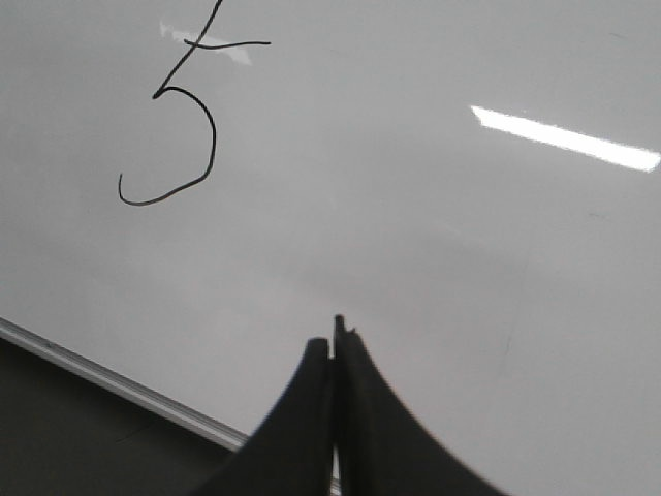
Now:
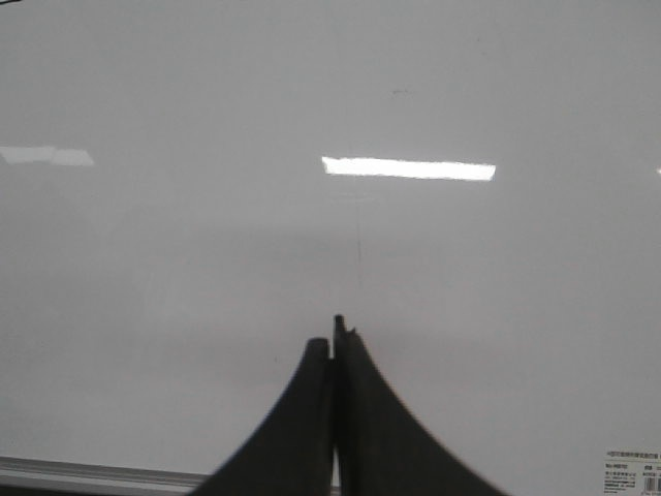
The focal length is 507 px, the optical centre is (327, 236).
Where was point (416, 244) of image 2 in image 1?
[567, 361]
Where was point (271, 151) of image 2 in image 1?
[451, 234]
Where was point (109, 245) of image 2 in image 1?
[291, 270]
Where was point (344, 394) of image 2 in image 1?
on the gripper
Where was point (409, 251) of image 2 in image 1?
[558, 365]
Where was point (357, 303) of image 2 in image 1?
[493, 391]
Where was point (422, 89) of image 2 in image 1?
[623, 219]
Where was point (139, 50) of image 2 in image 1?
[357, 110]
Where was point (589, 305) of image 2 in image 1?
out of view
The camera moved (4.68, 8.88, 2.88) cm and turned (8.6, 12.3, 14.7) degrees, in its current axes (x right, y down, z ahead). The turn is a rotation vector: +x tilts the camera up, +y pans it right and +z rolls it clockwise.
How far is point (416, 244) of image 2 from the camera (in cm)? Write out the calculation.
Same point in image 1: (567, 361)
Lens distortion: small
Corrected for the turn = (567, 361) rotated by (-8.6, -12.3, -14.7) degrees = (483, 381)
Disparity in y = 381 − 244 = 137 px
Pixels from centre = 381 − 236 = 145 px
Depth = (focal length × move down − pixels from centre × move ahead) ÷ disparity = (507 × 8.88 − 145 × 2.88) ÷ 137 = (4502.16 − 417.6) ÷ 137 = 4084.56 ÷ 137 = 29.8 cm
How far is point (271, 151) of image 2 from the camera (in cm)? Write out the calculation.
Same point in image 1: (451, 234)
Lens distortion: small
Corrected for the turn = (451, 234) rotated by (-8.6, -12.3, -14.7) degrees = (346, 292)
Disparity in y = 292 − 151 = 141 px
Pixels from centre = 292 − 236 = 56 px
Depth = (focal length × move down − pixels from centre × move ahead) ÷ disparity = (507 × 8.88 − 56 × 2.88) ÷ 141 = (4502.16 − 161.28) ÷ 141 = 4340.88 ÷ 141 = 30.8 cm
